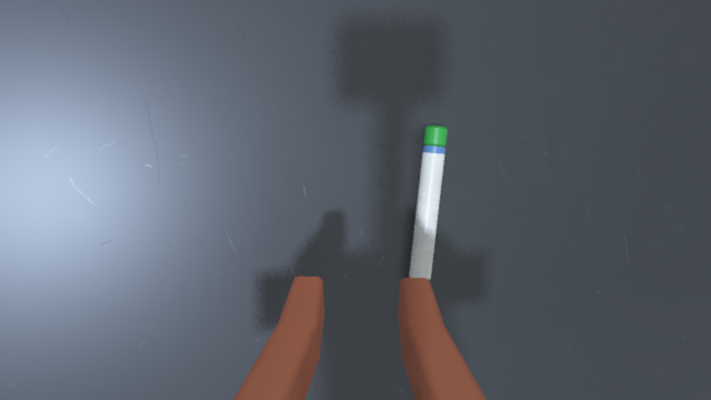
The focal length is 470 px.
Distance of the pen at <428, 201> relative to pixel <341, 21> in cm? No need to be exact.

9cm

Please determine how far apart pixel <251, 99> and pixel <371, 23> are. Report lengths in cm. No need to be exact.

6cm

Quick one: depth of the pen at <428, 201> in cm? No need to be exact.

22cm

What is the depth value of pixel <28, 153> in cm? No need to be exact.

18cm

